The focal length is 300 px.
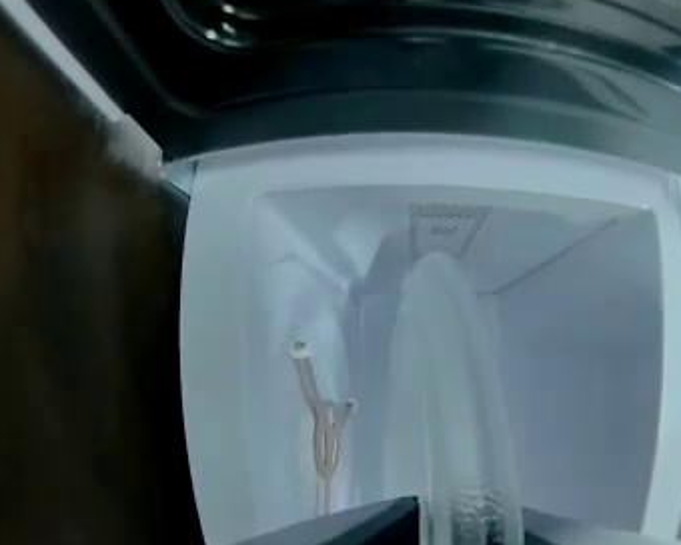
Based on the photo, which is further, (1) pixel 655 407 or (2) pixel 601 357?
(2) pixel 601 357

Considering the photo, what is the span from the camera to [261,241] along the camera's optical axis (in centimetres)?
14.7

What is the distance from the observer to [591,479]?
98mm

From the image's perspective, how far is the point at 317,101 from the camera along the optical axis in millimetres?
106

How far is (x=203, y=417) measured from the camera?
11.1cm

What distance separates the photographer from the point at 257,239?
135mm

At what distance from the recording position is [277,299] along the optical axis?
155 millimetres

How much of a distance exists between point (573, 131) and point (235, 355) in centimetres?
15.2

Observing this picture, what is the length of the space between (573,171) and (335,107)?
91 millimetres

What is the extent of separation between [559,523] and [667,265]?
0.376 ft

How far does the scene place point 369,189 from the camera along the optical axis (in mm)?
121

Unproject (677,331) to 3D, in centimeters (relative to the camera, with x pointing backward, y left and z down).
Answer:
(-7.4, -13.5, 1.5)

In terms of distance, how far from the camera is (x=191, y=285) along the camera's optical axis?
12.2 centimetres

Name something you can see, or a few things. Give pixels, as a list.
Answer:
- glass turntable plate (449, 427)

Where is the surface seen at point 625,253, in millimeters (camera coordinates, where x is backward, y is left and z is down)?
(-104, -129, -18)

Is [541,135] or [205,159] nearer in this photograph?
[541,135]
